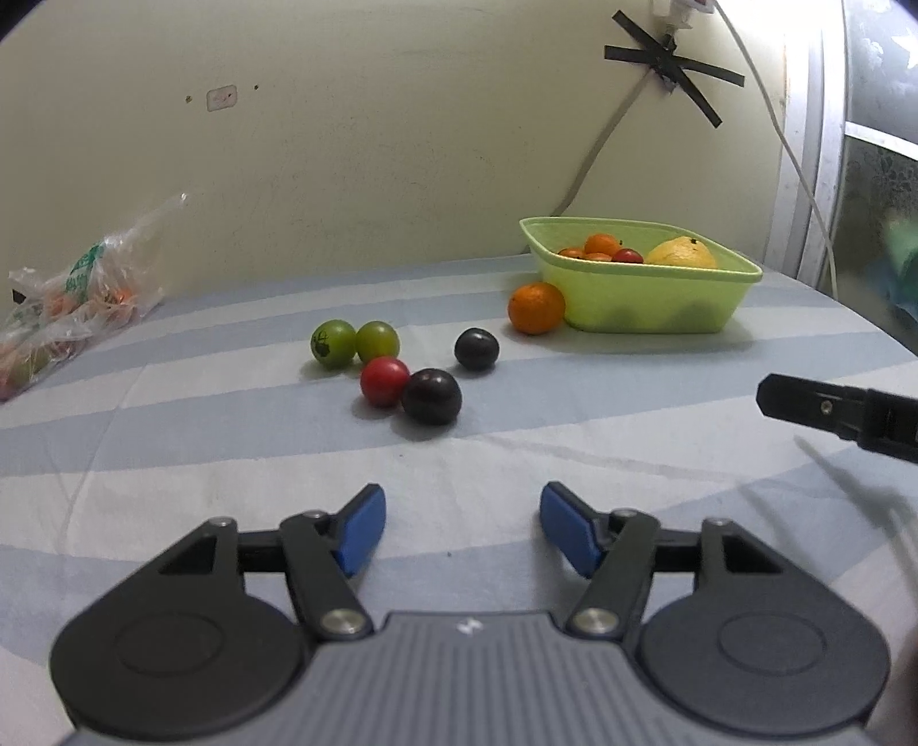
Side to side, the width of the orange at [537, 306] is about 0.038 m.
The straight-line distance between the striped cloth at [205, 410] and the green basket at [626, 299] is 0.272 m.
Of the red fruit at [384, 376] and the orange at [537, 306], the camera is farther from the orange.
